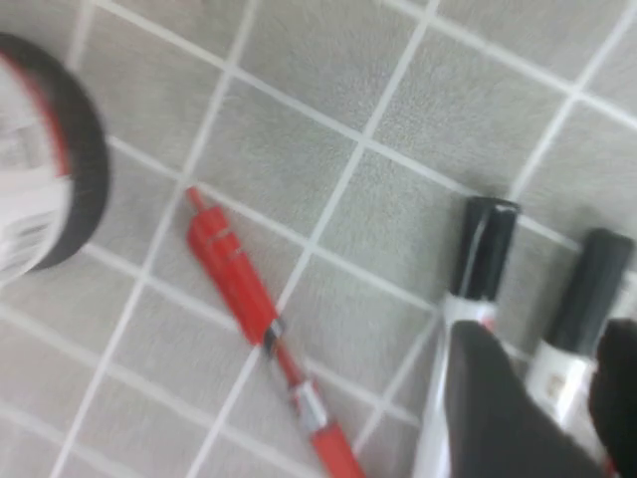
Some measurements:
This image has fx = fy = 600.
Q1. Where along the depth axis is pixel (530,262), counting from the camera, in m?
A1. 0.193 metres

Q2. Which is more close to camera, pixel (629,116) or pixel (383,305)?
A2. pixel (629,116)

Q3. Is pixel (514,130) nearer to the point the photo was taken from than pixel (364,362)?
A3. yes

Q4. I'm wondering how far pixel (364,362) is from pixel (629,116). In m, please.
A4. 0.113 metres

